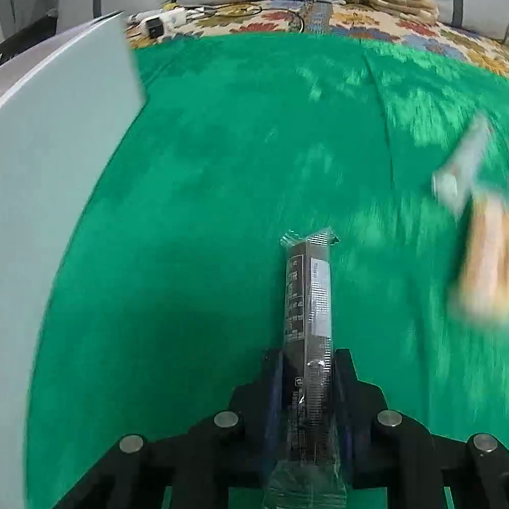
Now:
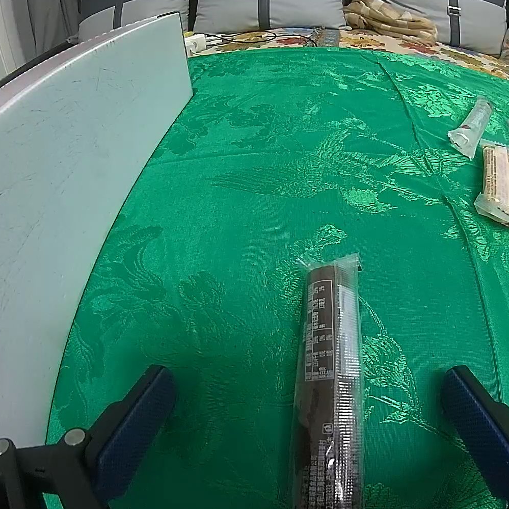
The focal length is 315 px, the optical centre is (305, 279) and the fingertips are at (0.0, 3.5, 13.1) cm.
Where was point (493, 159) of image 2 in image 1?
[483, 224]
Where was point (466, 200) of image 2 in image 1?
[437, 285]
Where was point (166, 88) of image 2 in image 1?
[111, 105]
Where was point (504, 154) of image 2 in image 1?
[497, 216]
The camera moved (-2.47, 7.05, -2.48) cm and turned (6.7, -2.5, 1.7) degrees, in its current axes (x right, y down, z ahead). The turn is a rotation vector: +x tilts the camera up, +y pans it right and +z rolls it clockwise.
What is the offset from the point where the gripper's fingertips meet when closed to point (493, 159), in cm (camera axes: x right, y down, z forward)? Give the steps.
In image 1: (483, 224)
Lens distortion: too large to triangulate
Depth ≈ 18.4 cm
Right of the camera ≈ 13.5 cm
Down from the camera ≈ -8.6 cm
Offset = (right, down, depth) - fingertips = (13.5, -8.6, 18.4) - (0.0, 3.5, 13.1) = (13.5, -12.1, 5.3) cm
Between the fingers? no
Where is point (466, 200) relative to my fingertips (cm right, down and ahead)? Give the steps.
In image 1: (437, 285)
Lens distortion: too large to triangulate
Depth ≈ 17.9 cm
Right of the camera ≈ 10.3 cm
Down from the camera ≈ -5.1 cm
Offset = (right, down, depth) - fingertips = (10.3, -5.1, 17.9) - (0.0, 3.5, 13.1) = (10.3, -8.6, 4.8) cm
Between the fingers? no
